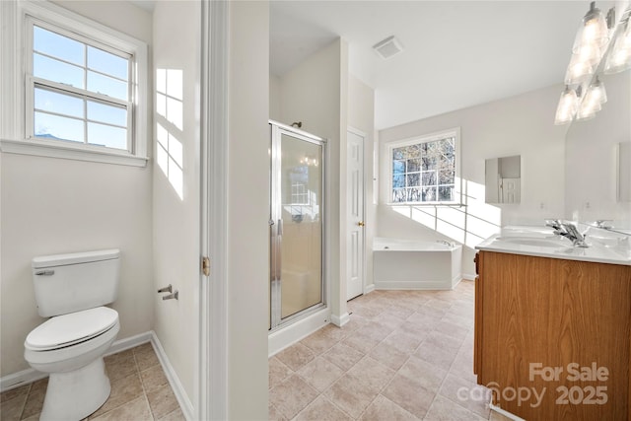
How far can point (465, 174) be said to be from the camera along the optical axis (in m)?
3.60

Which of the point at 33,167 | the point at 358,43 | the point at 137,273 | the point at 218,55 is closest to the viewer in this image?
the point at 218,55

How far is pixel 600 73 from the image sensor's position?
5.03 feet

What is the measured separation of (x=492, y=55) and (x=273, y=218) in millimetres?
2792

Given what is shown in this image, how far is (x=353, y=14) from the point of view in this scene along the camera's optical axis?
187cm

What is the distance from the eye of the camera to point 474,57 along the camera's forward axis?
7.75ft

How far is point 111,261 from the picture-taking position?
167 cm

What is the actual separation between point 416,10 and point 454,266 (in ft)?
9.86

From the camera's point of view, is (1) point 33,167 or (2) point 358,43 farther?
(2) point 358,43

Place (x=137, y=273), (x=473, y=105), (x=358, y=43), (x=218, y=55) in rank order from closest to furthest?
(x=218, y=55)
(x=137, y=273)
(x=358, y=43)
(x=473, y=105)

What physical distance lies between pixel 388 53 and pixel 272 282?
2523mm

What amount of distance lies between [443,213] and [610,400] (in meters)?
3.04

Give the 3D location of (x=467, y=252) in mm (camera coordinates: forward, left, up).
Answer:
(3535, -2406, -670)

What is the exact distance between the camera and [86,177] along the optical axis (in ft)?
5.40

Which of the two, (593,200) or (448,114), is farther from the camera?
(448,114)

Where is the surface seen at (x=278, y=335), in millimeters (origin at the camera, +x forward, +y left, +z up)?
(1814, 300, -1015)

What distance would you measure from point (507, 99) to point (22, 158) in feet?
16.8

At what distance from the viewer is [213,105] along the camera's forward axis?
0.82 metres

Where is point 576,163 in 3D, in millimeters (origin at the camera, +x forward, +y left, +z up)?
(2260, -2633, 478)

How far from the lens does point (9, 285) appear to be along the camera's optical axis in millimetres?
1405

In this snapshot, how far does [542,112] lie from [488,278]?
3.12m

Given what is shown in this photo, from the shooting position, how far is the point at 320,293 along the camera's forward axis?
7.48ft
